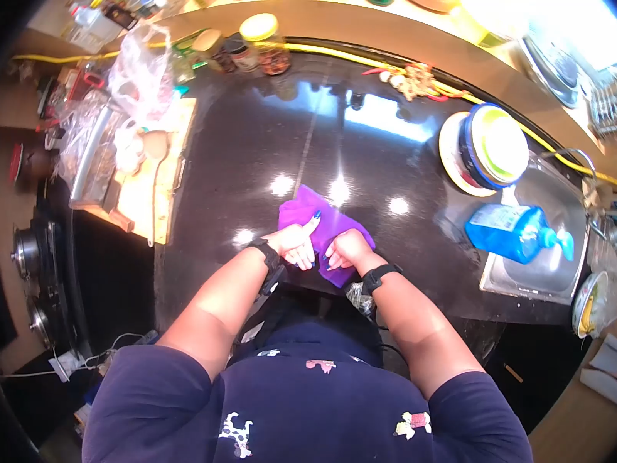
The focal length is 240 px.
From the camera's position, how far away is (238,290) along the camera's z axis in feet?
1.06

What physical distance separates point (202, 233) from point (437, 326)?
1.818 ft

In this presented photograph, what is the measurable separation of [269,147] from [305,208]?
17.2 centimetres

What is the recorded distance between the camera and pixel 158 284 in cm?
141.3

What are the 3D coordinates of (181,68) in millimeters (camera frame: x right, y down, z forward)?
(-358, -446, 471)

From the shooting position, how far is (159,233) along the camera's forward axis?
1.804ft

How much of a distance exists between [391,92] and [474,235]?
1.298 ft

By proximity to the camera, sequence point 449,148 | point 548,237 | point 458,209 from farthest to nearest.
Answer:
point 458,209 > point 449,148 > point 548,237

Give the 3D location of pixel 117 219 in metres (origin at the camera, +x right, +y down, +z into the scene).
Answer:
(-0.569, -0.038, 0.533)

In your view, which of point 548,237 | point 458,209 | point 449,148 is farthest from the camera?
point 458,209

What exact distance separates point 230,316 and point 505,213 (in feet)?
1.73

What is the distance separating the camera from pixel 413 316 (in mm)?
311

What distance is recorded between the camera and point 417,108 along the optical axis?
488 millimetres

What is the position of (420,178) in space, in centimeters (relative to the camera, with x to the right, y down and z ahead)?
(26.1, -12.6, 50.1)

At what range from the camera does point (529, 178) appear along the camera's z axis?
1.834 ft

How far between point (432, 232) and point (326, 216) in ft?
0.82

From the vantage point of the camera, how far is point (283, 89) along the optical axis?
1.939 ft

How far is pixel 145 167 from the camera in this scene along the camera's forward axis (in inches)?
20.73

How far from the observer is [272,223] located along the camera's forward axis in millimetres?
546

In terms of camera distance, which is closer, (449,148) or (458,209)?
(449,148)

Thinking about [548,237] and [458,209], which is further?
[458,209]

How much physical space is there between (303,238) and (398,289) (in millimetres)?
211
